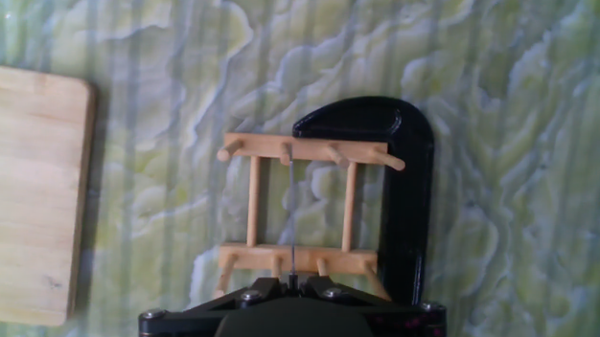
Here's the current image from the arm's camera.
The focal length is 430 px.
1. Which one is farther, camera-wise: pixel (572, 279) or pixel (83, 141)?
I think pixel (572, 279).
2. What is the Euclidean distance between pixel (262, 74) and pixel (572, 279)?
My estimate is 39.0cm.
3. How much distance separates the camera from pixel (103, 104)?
The depth is 40.7cm.
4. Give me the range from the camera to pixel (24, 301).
41.5cm, roughly.
